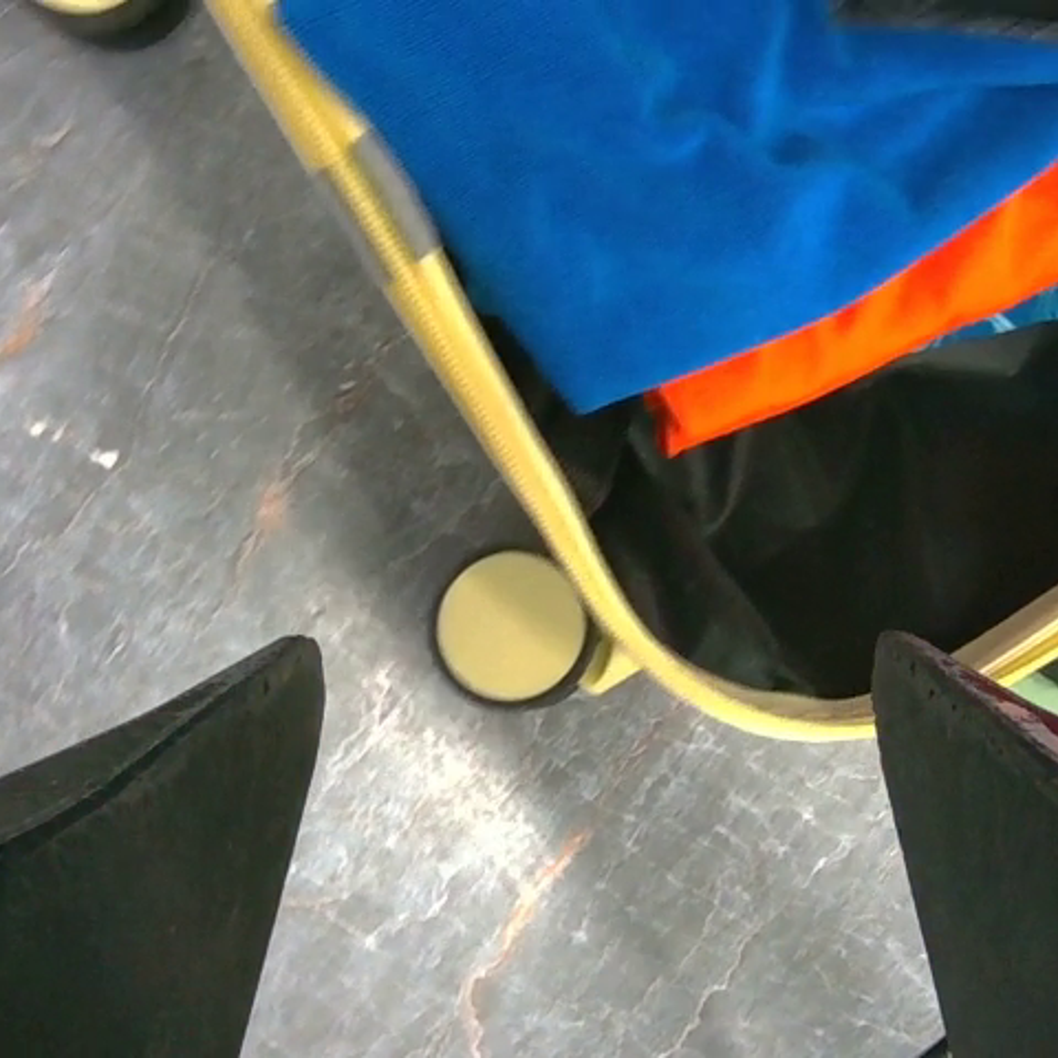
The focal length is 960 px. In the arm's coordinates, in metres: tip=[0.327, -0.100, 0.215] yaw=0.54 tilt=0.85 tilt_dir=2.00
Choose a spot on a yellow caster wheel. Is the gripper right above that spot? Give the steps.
Yellow caster wheel: at (510, 627)
Spot straight below the gripper: (534, 573)
Gap right in the picture ≈ -0.008 m
Gap up in the picture ≈ -0.016 m
Picture right, in the arm's axes = (cos(yaw), sin(yaw)) = (cos(0.54), sin(0.54)) = (0.858, 0.514)
Picture up, in the arm's axes = (-sin(yaw), cos(yaw)) = (-0.514, 0.858)
Move = gap right * picture right + gap up * picture up = -0.008 * (0.858, 0.514) + (-0.016) * (-0.514, 0.858) = (0.001, -0.018) m
Target = tip + move = (0.327, -0.100) + (0.001, -0.018) = (0.328, -0.118) m
Length of the move = sqrt(0.001^2 + (-0.018)^2) = 0.018 m
Lined up (within 0.02 m)? 0.018 < 0.02, so yes
